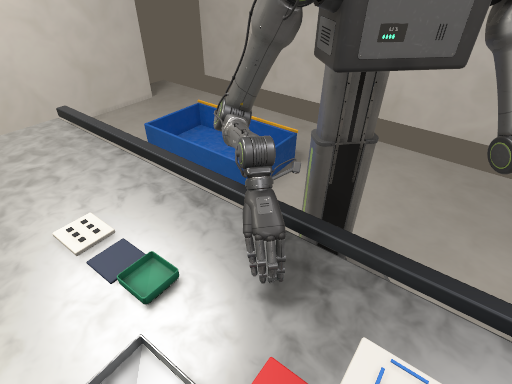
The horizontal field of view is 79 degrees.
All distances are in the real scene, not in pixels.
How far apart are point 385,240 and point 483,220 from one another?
796 mm

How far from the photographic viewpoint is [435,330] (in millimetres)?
628

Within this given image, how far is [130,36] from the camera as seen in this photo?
359.6 centimetres

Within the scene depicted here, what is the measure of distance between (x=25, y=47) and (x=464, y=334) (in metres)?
3.734

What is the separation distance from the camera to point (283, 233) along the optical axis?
665 mm

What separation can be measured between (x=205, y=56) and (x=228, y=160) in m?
3.159

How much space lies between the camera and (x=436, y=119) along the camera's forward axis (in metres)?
3.308

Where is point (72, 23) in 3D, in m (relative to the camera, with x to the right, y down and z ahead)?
(-1.820, -1.672, 3.077)

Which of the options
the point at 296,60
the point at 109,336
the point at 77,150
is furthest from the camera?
the point at 296,60

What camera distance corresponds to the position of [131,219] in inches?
34.91

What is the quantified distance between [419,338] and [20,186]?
1.200m

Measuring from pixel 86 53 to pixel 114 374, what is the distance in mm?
3614

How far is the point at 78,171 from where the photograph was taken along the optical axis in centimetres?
108.6

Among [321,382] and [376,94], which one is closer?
[321,382]

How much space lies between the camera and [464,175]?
267.6cm

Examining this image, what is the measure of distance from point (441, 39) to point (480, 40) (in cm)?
276.9

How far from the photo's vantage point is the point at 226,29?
4358 millimetres

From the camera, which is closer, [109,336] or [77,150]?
[109,336]

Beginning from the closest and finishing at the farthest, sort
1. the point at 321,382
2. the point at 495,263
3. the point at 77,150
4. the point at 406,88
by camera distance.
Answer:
1. the point at 321,382
2. the point at 77,150
3. the point at 495,263
4. the point at 406,88

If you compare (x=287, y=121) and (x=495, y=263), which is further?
(x=287, y=121)

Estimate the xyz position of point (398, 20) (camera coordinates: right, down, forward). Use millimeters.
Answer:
(325, -391, 707)

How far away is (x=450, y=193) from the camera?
2.460 metres

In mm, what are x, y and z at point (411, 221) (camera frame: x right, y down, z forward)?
(1094, 208, 2182)
